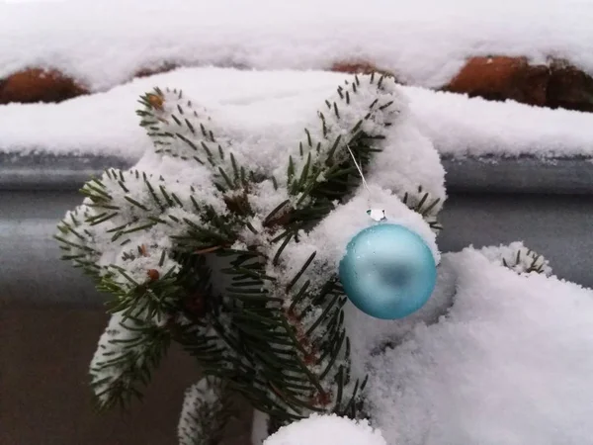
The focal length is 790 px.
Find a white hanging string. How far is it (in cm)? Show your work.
Location: (371, 211)
Edges: (348, 144), (379, 220)
Apparent span = sqrt((379 - 348)^2 + (220 - 144)^2) = 82 px
Physical span ≈ 5.0 cm
Depth = focal length * physical span / apparent span = 790 * 5.0 / 82 = 48.2 cm
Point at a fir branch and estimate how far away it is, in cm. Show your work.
Location: (126, 360)
Edges: (99, 408), (147, 320)
Apparent span = sqrt((147 - 99)^2 + (408 - 320)^2) = 100 px
Physical span ≈ 7.0 cm
Depth = focal length * physical span / apparent span = 790 * 7.0 / 100 = 55.3 cm
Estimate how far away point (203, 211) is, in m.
0.49
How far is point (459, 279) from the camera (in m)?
0.55
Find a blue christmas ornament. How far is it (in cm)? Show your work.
Location: (387, 271)
Edges: (351, 239), (424, 303)
Apparent span = sqrt((424 - 351)^2 + (303 - 239)^2) = 97 px
Physical span ≈ 5.7 cm
Depth = focal length * physical span / apparent span = 790 * 5.7 / 97 = 46.4 cm
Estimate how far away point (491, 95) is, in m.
0.68
